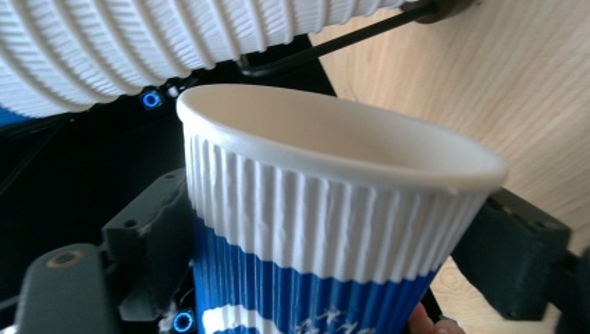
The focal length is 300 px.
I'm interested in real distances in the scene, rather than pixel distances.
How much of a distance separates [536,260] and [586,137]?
0.329ft

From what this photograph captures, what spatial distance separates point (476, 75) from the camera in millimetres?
175

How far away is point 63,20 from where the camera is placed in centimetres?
12.5

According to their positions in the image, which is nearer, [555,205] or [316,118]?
[316,118]

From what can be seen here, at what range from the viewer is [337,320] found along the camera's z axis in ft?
0.201

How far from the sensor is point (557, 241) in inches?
2.41

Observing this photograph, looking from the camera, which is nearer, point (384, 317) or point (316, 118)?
point (384, 317)

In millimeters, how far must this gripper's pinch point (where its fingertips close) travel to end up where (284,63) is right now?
92

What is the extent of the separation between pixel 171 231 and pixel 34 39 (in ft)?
0.395

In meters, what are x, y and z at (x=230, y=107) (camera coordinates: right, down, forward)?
(-0.020, -0.018, 0.093)

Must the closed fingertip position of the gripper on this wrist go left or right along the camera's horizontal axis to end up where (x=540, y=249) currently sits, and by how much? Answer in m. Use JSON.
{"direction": "right", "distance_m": 0.041}

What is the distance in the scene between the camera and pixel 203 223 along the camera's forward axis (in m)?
0.065

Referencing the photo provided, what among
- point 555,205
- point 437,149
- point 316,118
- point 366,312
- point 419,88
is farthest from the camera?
point 419,88

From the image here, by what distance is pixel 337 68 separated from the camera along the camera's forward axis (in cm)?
46.8

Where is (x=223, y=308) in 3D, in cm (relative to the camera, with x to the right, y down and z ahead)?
(-1.6, 3.3, 7.0)

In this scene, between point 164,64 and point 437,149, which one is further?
point 164,64

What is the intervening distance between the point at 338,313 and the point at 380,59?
0.286 meters

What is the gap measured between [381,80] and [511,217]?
0.269 metres

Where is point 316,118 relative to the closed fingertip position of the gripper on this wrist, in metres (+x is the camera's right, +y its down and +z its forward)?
(0.000, -0.025, 0.007)

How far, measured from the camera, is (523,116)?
0.497 feet

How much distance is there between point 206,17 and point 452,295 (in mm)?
330

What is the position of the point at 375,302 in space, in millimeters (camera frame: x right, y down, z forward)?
(16, 27, 61)

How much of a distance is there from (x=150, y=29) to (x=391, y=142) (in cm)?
11.5

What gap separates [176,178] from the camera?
83 mm

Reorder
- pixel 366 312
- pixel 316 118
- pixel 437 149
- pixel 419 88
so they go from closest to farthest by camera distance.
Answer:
pixel 366 312, pixel 437 149, pixel 316 118, pixel 419 88

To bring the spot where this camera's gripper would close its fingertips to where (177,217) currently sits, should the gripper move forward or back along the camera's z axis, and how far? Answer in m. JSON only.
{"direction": "back", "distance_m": 0.039}

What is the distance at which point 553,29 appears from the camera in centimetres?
12.4
